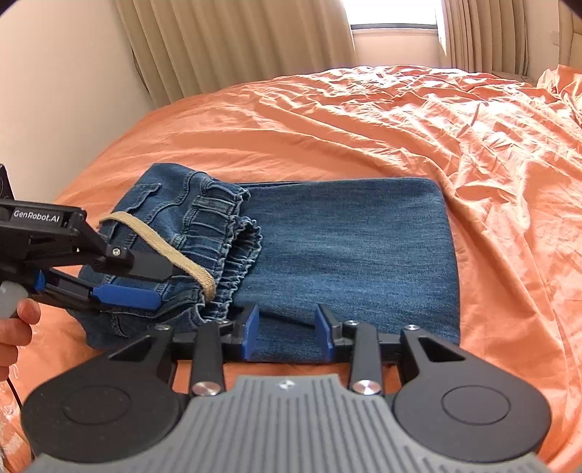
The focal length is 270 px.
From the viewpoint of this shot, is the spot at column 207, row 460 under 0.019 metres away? no
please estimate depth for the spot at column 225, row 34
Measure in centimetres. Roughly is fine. about 130 centimetres
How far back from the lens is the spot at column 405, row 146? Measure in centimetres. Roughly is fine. about 39 centimetres
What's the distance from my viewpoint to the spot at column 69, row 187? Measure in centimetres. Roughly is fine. about 68 centimetres
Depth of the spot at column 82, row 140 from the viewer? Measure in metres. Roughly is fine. about 1.14 metres
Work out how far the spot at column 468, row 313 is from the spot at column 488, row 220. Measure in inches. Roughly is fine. about 5 inches
